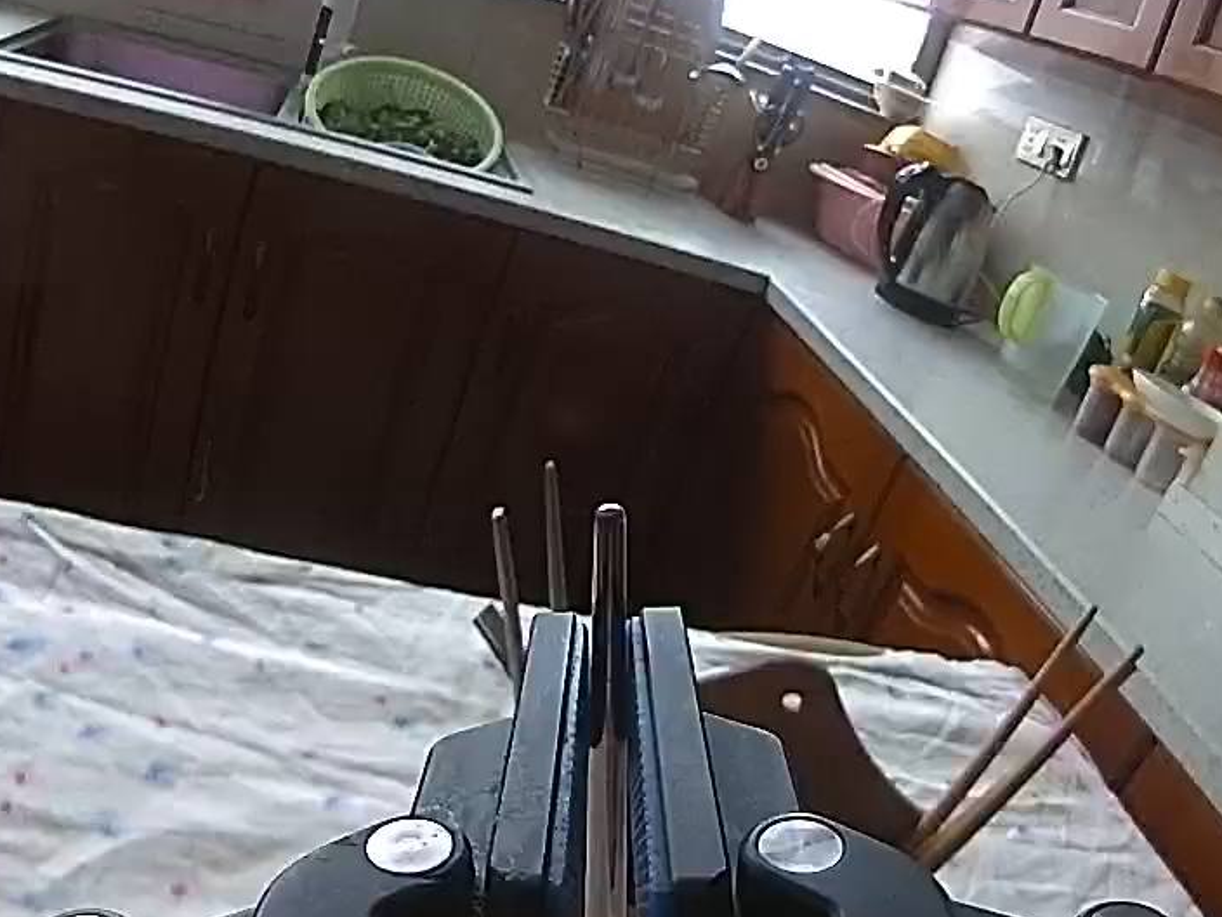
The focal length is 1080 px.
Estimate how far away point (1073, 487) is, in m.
1.071
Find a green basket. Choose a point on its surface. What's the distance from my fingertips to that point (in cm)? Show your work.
Where the fingertips would meet: pixel (592, 647), depth: about 13.1 cm
Green basket: pixel (457, 108), depth: about 162.0 cm
Ahead = object depth - fingertip depth = 162.0 - 13.1 = 148.9 cm
Right of the fingertips: about -21.1 cm
Down from the fingertips: about -43.5 cm
Straight-line distance = sqrt(ahead^2 + right^2 + down^2) = sqrt(148.9^2 + (-21.1)^2 + (-43.5)^2) = 156.6 cm
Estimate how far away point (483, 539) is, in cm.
158.0
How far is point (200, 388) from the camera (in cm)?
140.6
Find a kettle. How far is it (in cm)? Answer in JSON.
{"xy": [939, 219], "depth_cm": 157.9}
